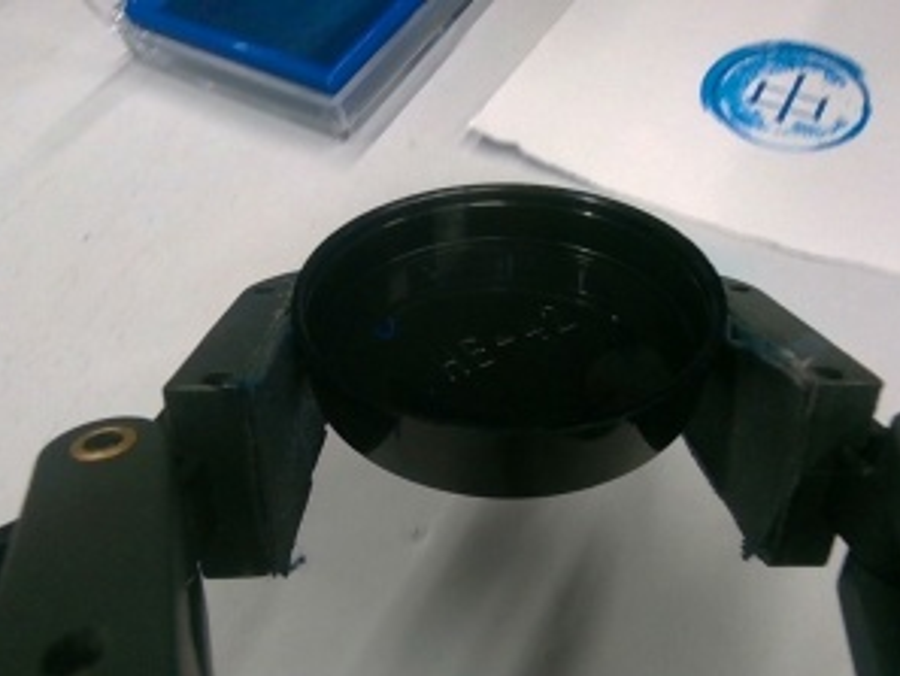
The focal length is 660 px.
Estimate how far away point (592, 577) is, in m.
0.123
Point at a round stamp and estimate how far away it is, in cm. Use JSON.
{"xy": [783, 89], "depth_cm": 17.8}
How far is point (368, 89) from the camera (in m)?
0.185
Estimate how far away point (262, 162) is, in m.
0.184
